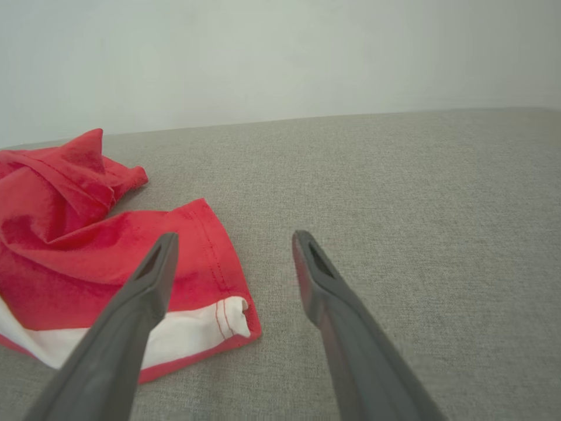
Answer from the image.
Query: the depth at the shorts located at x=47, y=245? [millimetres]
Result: about 168 millimetres
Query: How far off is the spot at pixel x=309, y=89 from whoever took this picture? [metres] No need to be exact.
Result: about 0.58 metres
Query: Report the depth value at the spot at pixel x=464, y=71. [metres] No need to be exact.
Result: about 0.56 metres
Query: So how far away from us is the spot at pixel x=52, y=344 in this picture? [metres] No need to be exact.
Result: about 0.14 metres
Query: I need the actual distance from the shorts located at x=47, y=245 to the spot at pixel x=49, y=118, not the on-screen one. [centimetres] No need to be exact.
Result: about 67 centimetres
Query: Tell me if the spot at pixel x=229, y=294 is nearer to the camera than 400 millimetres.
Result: yes
